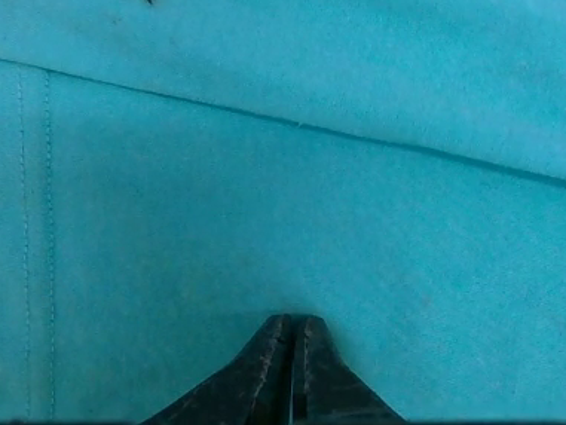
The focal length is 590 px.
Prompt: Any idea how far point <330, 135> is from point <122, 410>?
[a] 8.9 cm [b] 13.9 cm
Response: a

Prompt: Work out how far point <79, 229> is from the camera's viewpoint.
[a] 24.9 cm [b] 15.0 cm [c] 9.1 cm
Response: b

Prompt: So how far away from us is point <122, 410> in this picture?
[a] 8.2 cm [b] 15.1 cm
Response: b

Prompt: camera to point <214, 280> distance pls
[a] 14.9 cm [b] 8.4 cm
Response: a

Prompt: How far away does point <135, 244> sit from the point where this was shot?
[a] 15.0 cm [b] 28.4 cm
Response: a

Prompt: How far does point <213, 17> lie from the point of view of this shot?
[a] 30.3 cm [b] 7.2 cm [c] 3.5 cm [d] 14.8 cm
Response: d

